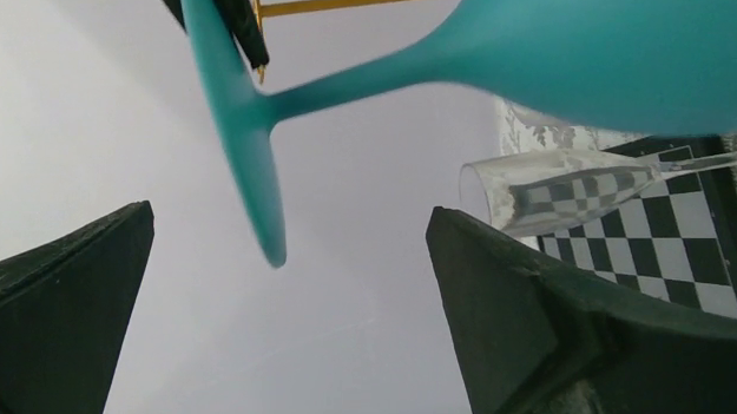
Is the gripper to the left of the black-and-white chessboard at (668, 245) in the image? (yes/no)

Yes.

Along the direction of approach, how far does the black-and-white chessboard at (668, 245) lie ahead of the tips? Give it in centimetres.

13.1 centimetres.

